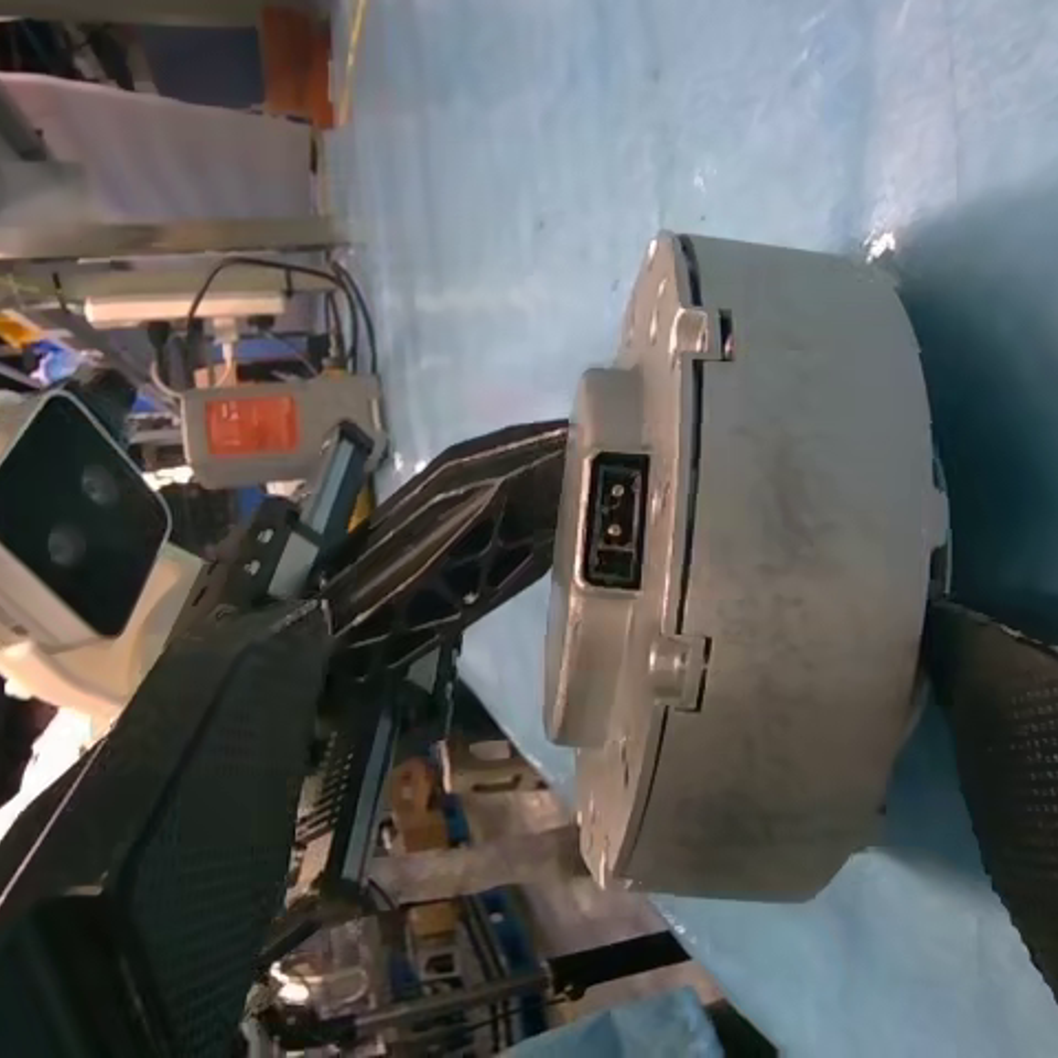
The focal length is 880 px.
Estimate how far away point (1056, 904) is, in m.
0.075
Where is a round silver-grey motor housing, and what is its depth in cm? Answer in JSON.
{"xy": [750, 519], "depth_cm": 8.9}
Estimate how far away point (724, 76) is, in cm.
17.0
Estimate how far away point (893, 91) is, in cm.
12.1
